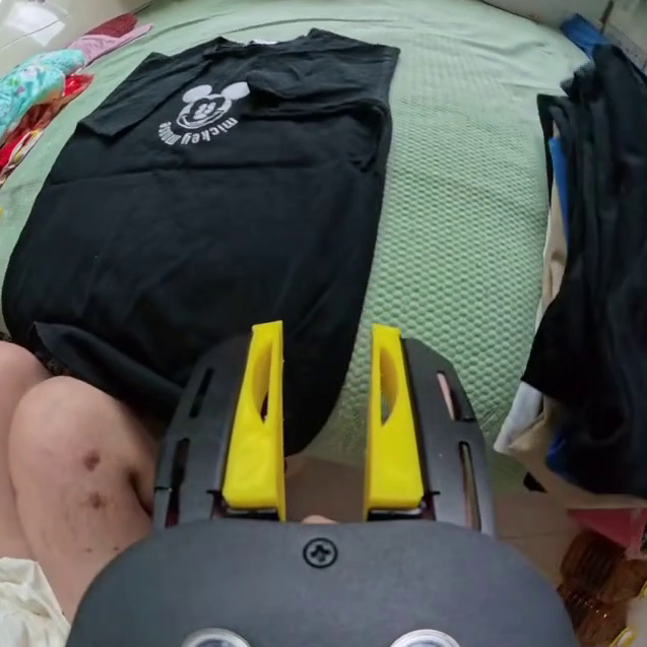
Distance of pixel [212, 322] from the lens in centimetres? 21.9 centimeters
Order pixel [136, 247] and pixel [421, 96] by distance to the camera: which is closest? pixel [136, 247]
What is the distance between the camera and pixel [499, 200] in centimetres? 24.4 centimeters
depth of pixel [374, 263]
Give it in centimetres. 23.4 centimeters
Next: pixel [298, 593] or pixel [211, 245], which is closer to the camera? pixel [298, 593]
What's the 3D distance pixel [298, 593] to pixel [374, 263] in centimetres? 22.6 centimeters
